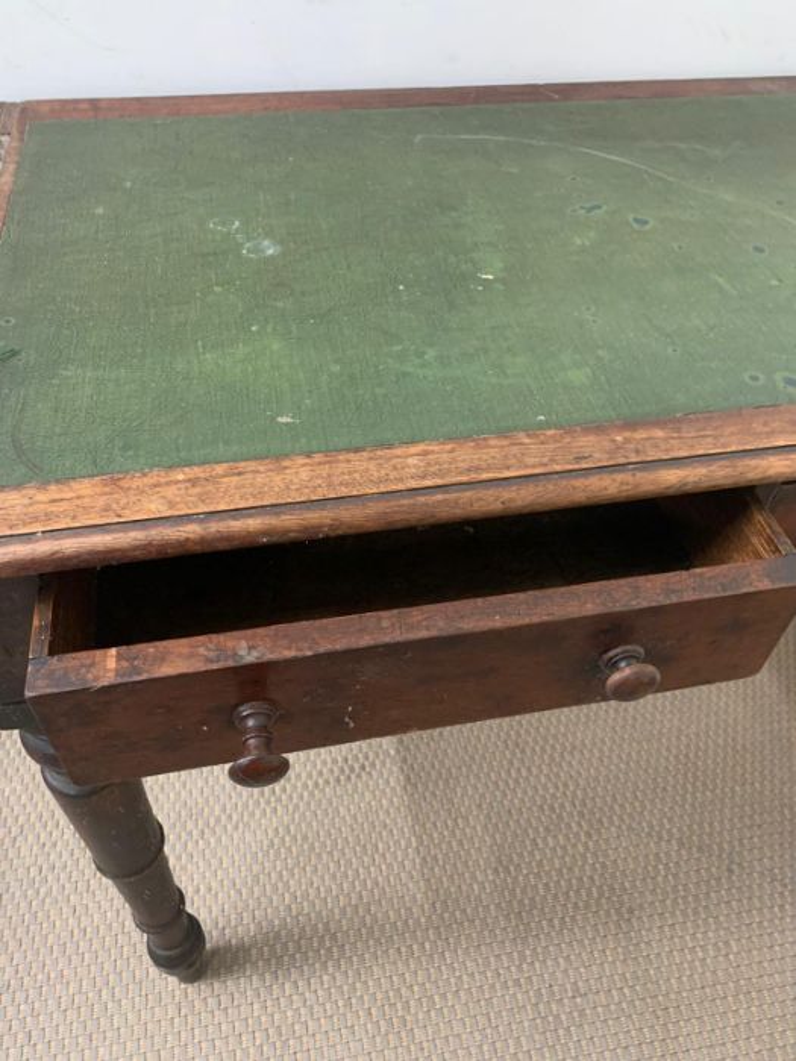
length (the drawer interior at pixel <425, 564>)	20.9 inches.
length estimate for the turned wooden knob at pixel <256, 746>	2.2 inches.
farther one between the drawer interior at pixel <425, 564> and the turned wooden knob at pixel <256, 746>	The drawer interior.
